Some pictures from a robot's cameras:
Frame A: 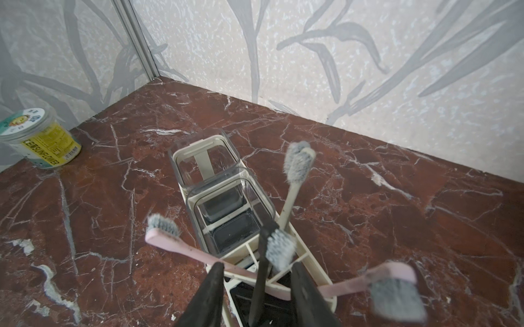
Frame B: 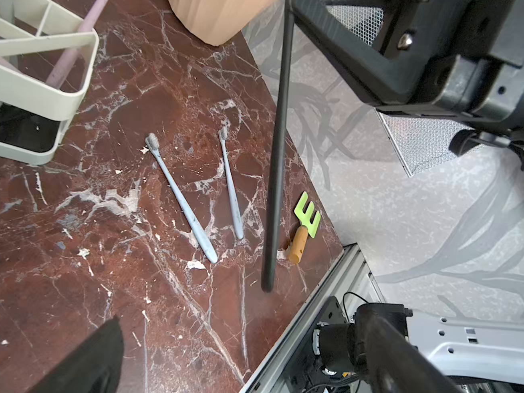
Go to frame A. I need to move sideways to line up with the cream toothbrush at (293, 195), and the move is 2.6 cm right.
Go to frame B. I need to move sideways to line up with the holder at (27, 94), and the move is 15.3 cm left.
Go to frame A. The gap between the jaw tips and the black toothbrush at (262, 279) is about 0.9 cm.
